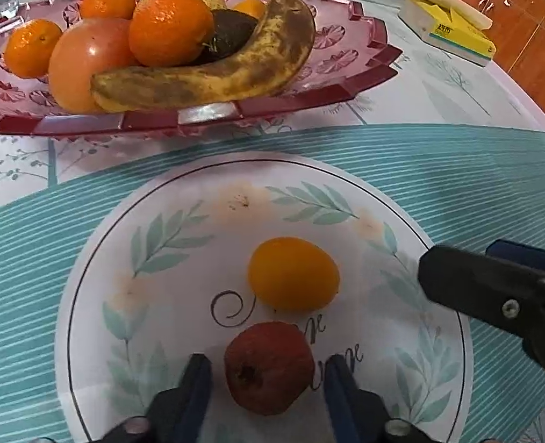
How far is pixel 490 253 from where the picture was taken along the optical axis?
122 mm

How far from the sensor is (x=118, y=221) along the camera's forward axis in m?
0.150

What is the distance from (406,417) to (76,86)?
9.17 inches

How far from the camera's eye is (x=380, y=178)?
20.0 cm

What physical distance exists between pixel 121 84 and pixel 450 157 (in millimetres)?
233

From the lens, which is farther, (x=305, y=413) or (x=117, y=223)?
(x=117, y=223)

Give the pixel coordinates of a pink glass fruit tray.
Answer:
[210, 113]

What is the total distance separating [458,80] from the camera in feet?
1.135

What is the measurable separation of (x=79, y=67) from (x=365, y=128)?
0.188 meters

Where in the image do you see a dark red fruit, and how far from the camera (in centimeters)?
(269, 368), 9.8 centimeters

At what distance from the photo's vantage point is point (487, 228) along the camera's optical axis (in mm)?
200

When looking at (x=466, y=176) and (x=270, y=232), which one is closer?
(x=270, y=232)

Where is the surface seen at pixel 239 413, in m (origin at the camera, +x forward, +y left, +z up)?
(0.112, 0.012, -0.073)

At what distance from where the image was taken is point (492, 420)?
0.406 feet

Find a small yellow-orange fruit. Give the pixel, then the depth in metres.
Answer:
[294, 274], 0.120 metres

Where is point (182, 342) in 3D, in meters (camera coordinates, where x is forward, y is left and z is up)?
(0.124, 0.037, -0.048)

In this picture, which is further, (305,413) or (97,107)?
(97,107)

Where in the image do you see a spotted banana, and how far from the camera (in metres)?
(221, 78), 0.150 metres

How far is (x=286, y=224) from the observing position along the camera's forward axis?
16.6cm

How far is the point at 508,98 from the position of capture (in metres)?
0.382

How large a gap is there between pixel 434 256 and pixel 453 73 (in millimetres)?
380
